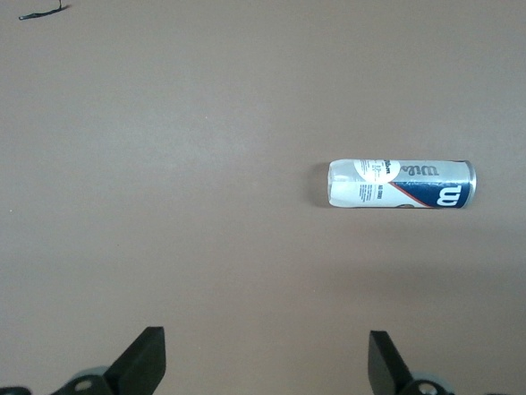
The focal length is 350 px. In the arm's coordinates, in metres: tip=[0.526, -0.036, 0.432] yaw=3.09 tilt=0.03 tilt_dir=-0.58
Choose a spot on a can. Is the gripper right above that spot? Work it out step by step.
Can: at (428, 184)
Where the gripper would land: (290, 236)
Error right in the picture: about 0.207 m
Error up in the picture: about 0.084 m
Picture right, in the arm's axes = (cos(yaw), sin(yaw)) = (cos(3.09), sin(3.09)) = (-0.999, 0.052)
Picture up, in the arm's axes = (-sin(yaw), cos(yaw)) = (-0.052, -0.999)
Move = error right * picture right + error up * picture up = 0.207 * (-0.999, 0.052) + 0.084 * (-0.052, -0.999) = (-0.211, -0.073) m
Target = tip + move = (0.526, -0.036) + (-0.211, -0.073) = (0.315, -0.109) m
Length of the move = sqrt((-0.211)^2 + (-0.073)^2) = 0.223 m
Lined up (within 0.02 m)? 0.223 >= 0.02, so no
